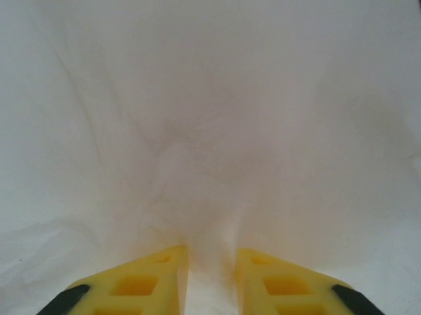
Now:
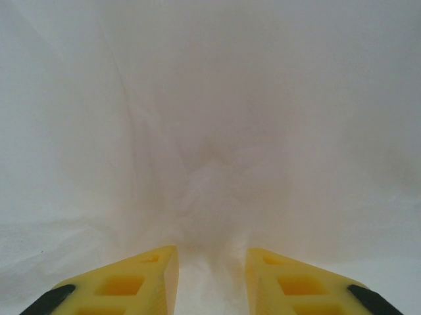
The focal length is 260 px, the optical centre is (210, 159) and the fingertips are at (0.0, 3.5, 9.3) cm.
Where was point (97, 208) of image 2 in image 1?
[67, 207]
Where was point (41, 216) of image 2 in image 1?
[11, 223]
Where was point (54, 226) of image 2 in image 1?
[28, 231]
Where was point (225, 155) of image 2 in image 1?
[189, 133]
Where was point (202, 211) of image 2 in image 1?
[175, 196]
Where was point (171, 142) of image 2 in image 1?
[130, 127]
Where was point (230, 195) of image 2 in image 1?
[202, 175]
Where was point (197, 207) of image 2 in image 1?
[169, 192]
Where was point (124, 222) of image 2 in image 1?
[98, 219]
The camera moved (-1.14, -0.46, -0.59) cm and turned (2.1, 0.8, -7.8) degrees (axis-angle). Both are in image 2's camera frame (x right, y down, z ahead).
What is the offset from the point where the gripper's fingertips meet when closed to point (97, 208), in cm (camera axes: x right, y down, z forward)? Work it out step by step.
Same point in image 1: (67, 207)
Lens distortion: small
Corrected for the turn = (67, 207) rotated by (-2.1, -0.8, 7.8) degrees = (55, 197)
Shift in x = 55 - 97 = -42 px
Pixels from centre = 55 - 210 = -155 px
Depth = (focal length * move right - pixels from centre * move ahead) / shift = (260 * (-1.14) - (-155) * (-0.59)) / (-42) = (-296.4 - 91.45) / (-42) = -387.85 / (-42) = 9.2 cm
Right of the camera = (x - centre x) * depth / focal length = (97 - 210) * 9.2 / 260 = -4.0 cm
Down from the camera = (y - centre y) * depth / focal length = (208 - 159) * 9.2 / 260 = 1.7 cm
Offset = (right, down, depth) - fingertips = (-4.0, 1.7, 9.2) - (0.0, 3.5, 9.3) = (-4.0, -1.8, -0.1) cm
Between the fingers? maybe
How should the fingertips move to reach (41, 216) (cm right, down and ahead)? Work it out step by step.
Same point in image 1: (11, 223)
Lens distortion: small
Corrected for the turn = (11, 223) rotated by (-2.1, -0.8, 7.8) degrees = (-4, 205)
Shift in x = -4 - 41 = -45 px
Pixels from centre = -4 - 210 = -214 px
Depth = (focal length * move right - pixels from centre * move ahead) / shift = (260 * (-1.14) - (-214) * (-0.59)) / (-45) = (-296.4 - 126.26) / (-45) = -422.66 / (-45) = 9.4 cm
Right of the camera = (x - centre x) * depth / focal length = (41 - 210) * 9.4 / 260 = -6.1 cm
Down from the camera = (y - centre y) * depth / focal length = (216 - 159) * 9.4 / 260 = 2.1 cm
Offset = (right, down, depth) - fingertips = (-6.1, 2.1, 9.4) - (0.0, 3.5, 9.3) = (-6.1, -1.4, 0.1) cm
Between the fingers? no
